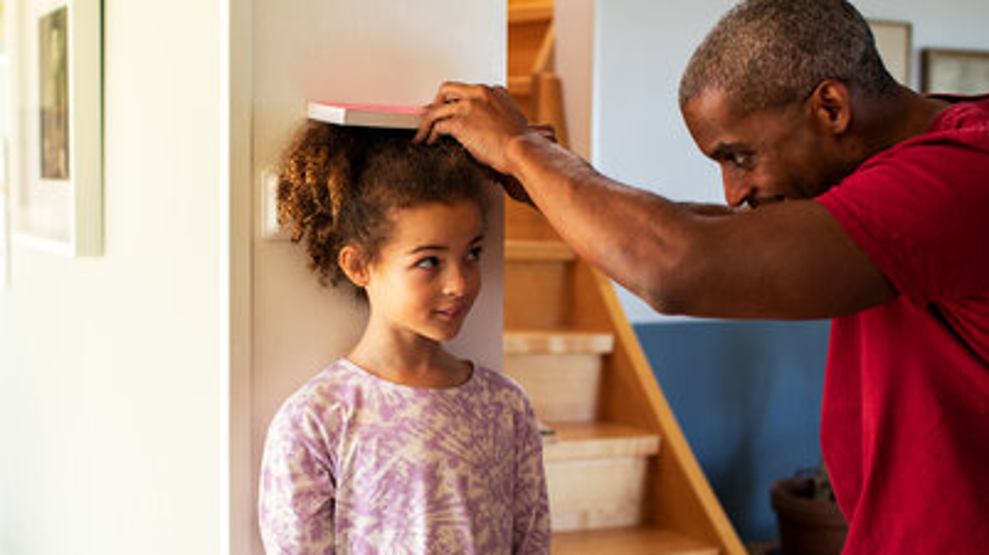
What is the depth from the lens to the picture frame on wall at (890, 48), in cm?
407.0
